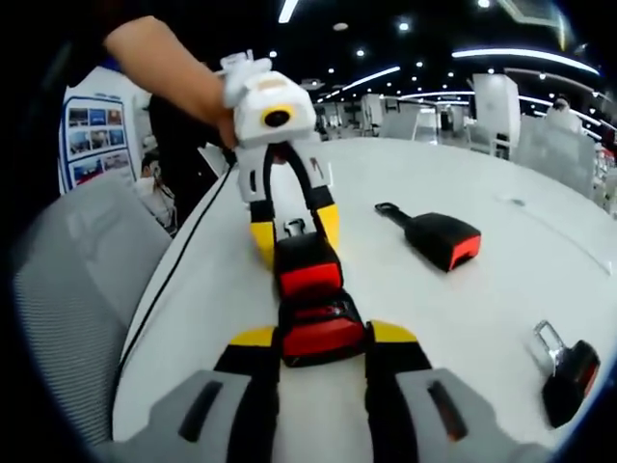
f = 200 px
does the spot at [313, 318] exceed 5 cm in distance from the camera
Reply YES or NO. YES
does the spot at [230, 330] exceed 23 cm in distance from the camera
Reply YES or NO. NO
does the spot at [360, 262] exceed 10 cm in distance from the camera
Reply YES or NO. YES
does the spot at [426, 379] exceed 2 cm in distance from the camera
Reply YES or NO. YES
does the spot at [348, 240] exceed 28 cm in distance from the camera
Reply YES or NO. NO
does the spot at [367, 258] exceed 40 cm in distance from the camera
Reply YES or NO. NO
